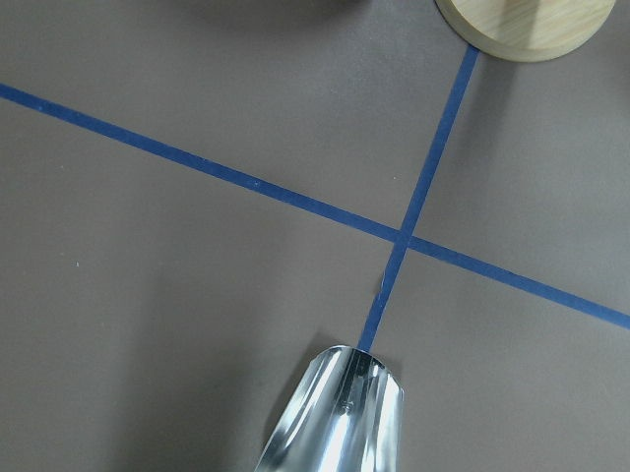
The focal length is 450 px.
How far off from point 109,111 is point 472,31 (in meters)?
0.276

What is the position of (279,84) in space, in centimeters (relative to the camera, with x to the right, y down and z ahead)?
(-2.8, -11.3, 34.1)

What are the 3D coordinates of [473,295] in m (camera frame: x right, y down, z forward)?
(0.119, 0.046, 0.342)

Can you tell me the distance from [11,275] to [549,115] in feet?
1.375

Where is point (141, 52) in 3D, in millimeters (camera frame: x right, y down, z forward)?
(-130, -135, 338)

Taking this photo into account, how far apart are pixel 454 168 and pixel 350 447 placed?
0.214 m

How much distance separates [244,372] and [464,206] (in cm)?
20.5

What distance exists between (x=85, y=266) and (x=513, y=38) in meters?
0.358

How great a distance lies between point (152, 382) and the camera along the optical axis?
0.331 meters

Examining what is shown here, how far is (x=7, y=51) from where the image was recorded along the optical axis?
0.334 m

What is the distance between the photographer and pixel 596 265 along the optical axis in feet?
1.137

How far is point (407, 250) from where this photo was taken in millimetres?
341

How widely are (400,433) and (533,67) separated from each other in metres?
0.296

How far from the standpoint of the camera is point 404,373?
340mm

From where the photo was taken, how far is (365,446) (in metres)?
0.313

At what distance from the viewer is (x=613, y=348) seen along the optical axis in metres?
0.346

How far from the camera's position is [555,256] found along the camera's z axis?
1.134 ft

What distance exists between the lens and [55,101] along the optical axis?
1.097ft
